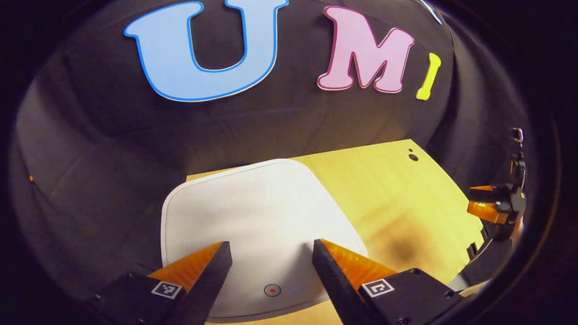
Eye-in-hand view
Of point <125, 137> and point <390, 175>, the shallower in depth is point <125, 137>.
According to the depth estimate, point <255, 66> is 33.7 cm from the camera.
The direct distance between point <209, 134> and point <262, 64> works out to 26.4 cm.
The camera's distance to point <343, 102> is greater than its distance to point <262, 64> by 17.6 cm.
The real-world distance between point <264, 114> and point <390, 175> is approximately 55.2 cm.
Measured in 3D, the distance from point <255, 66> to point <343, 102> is 30.3 cm.
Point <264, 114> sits 46.6 cm from the camera.
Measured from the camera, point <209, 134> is 45.9 cm away.
